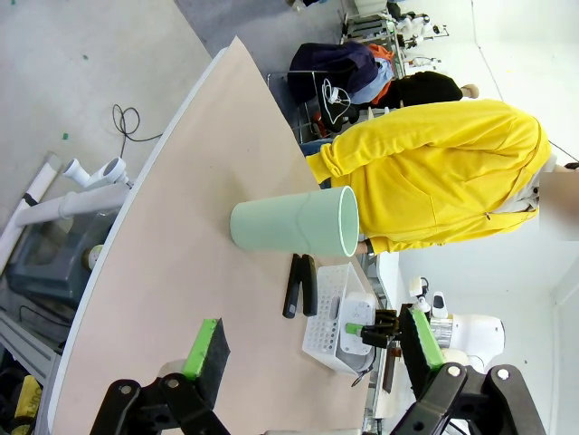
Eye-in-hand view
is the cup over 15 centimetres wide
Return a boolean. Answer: False
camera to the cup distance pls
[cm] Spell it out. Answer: Thirty-eight centimetres
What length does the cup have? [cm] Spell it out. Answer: Eighteen centimetres
